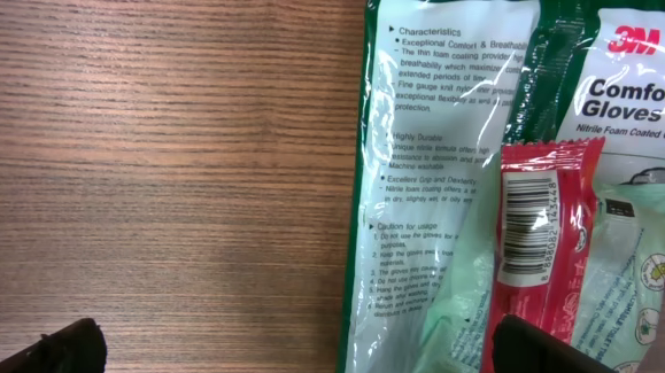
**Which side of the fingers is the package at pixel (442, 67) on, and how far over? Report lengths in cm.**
right 4.8 cm

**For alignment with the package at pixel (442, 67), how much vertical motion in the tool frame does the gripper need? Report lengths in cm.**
up 6.0 cm

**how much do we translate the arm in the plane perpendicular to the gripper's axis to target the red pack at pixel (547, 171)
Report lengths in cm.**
right 6.7 cm, then up 3.7 cm

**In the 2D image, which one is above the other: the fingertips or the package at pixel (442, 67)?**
the package at pixel (442, 67)

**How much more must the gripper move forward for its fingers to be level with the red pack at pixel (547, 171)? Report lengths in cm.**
2.2 cm

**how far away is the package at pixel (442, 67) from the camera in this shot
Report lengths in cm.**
12.4 cm

